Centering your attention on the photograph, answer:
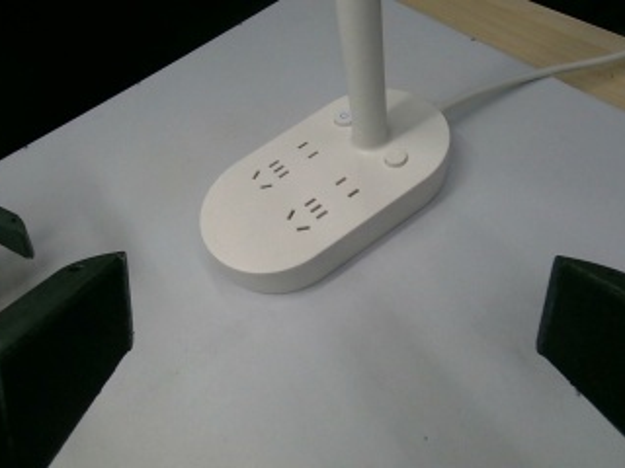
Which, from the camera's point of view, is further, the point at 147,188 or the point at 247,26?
the point at 247,26

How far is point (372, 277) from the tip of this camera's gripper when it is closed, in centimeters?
15.5

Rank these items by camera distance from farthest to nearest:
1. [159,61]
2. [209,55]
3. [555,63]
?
[159,61], [209,55], [555,63]

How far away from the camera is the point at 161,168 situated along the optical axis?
35.1cm

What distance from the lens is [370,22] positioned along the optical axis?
210mm

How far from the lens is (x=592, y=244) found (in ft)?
0.818

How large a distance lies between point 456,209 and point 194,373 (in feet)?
0.634

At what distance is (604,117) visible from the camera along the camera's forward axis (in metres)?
0.296

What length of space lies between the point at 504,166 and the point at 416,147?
0.065 metres

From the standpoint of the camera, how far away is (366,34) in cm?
21.4

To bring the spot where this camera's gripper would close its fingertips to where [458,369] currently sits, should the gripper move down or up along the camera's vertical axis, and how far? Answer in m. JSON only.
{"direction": "down", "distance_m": 0.063}

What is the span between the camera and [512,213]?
0.270 meters

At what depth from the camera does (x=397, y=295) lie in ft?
0.833

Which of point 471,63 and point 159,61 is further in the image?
point 159,61

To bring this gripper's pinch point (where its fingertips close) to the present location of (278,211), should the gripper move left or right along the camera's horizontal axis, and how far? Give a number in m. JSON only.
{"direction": "left", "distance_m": 0.025}

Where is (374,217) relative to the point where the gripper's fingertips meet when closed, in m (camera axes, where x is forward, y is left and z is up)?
(0.141, -0.033, 0.018)

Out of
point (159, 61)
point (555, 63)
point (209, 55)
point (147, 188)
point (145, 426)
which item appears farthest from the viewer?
point (159, 61)

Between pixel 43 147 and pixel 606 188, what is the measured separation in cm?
46.4

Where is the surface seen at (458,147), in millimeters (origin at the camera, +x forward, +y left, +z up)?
(308, -103, 62)

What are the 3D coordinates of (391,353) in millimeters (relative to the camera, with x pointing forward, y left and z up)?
(236, -43, -66)

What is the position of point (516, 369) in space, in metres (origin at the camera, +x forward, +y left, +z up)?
(0.221, -0.104, -0.069)

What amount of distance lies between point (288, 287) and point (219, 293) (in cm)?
4.9

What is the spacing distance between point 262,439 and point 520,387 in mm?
135

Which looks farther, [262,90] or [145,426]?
[262,90]

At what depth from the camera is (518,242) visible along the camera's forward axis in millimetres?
259

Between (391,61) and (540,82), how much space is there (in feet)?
0.388

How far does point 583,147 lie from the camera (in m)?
0.287
